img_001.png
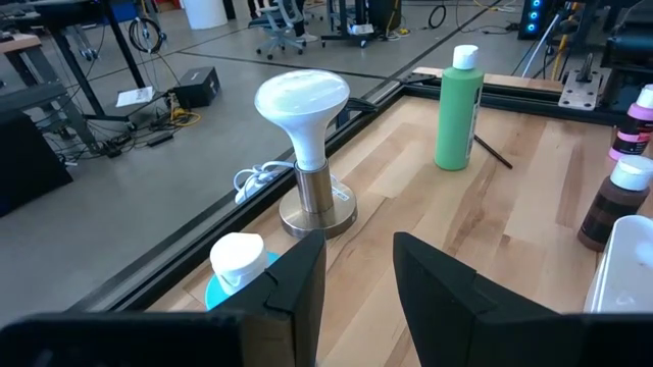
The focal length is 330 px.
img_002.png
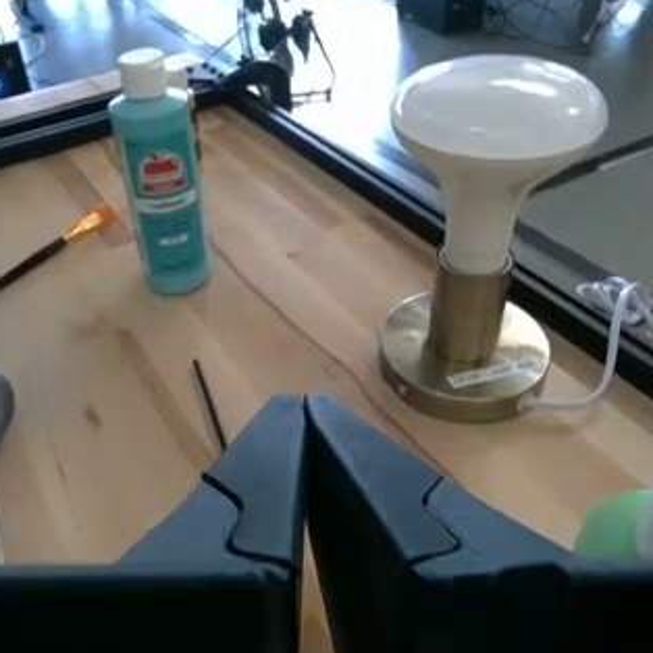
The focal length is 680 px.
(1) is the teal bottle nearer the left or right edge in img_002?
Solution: left
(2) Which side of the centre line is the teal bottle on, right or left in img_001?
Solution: right
